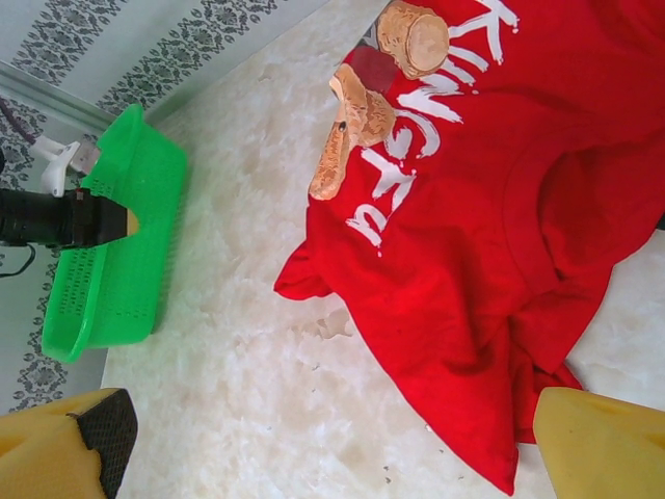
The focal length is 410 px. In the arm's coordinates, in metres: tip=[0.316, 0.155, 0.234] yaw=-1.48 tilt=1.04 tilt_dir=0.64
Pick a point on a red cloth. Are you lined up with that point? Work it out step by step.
Red cloth: at (472, 296)
Spot straight below the gripper: (571, 410)
Gap right in the picture ~ -0.033 m
Gap up in the picture ~ 0.067 m
Picture right, in the arm's axes = (cos(yaw), sin(yaw)) = (cos(-1.48), sin(-1.48)) = (0.091, -0.996)
Picture up, in the arm's axes = (-sin(yaw), cos(yaw)) = (0.996, 0.091)
Move = gap right * picture right + gap up * picture up = -0.033 * (0.091, -0.996) + 0.067 * (0.996, 0.091) = (0.064, 0.039) m
Goal = tip + move = (0.316, 0.155) + (0.064, 0.039) = (0.380, 0.194) m
Distance to move = sqrt(0.064**2 + 0.039**2) = 0.075 m
Lined up (within 0.02 m)? 0.075 >= 0.02, so no
